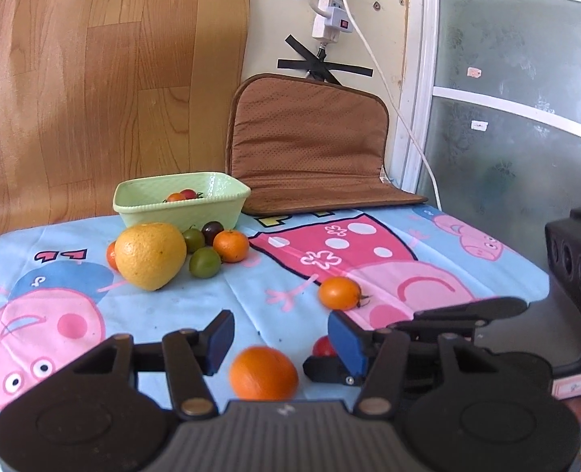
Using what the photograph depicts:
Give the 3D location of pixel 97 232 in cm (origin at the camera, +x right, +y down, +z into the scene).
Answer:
(-26.4, -0.7, 35.2)

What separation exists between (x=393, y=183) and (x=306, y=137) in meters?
0.282

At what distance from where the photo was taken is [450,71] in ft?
1.728

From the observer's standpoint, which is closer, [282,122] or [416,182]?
[282,122]

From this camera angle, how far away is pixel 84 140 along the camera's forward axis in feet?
1.272

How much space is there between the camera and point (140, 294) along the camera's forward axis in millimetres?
243

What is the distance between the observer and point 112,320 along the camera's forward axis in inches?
8.20

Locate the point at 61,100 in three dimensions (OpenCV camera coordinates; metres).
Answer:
(-0.356, -0.217, 0.333)

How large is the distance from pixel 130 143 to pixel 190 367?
47.3 cm

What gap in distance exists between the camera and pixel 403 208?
510 mm

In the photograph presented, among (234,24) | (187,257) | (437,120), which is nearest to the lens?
(187,257)

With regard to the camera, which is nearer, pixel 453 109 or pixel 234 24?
pixel 234 24

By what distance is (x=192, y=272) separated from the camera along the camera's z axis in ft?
0.889

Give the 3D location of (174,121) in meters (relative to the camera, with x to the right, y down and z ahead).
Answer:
(-0.194, -0.195, 0.456)

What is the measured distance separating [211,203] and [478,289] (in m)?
0.320

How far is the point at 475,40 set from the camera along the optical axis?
44.4cm

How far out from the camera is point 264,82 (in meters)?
0.486

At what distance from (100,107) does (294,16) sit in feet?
1.251

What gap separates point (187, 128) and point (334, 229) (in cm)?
30.1

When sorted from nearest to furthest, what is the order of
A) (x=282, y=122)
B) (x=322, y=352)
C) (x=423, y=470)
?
(x=423, y=470)
(x=322, y=352)
(x=282, y=122)

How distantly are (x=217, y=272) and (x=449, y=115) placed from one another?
0.591 m

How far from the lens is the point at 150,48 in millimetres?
362

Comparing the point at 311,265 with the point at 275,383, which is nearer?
the point at 275,383
